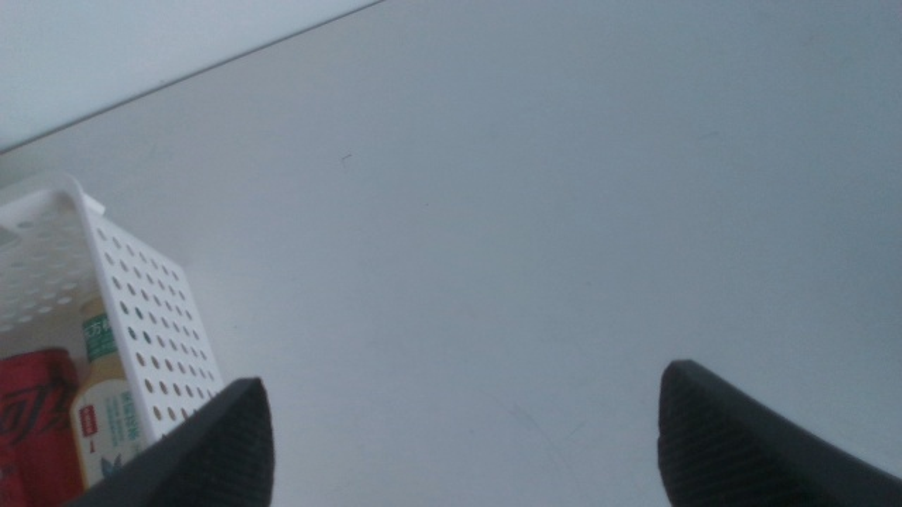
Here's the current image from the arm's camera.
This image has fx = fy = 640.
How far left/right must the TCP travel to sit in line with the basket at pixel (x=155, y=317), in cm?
left: 16.7
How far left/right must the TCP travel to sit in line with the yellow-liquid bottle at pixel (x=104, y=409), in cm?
left: 20.8
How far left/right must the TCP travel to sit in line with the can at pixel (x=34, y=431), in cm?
left: 24.3
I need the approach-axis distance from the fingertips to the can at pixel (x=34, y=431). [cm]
20.7
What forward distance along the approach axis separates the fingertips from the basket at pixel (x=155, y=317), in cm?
21.9
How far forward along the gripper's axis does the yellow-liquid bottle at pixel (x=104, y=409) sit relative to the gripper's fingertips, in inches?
8.7
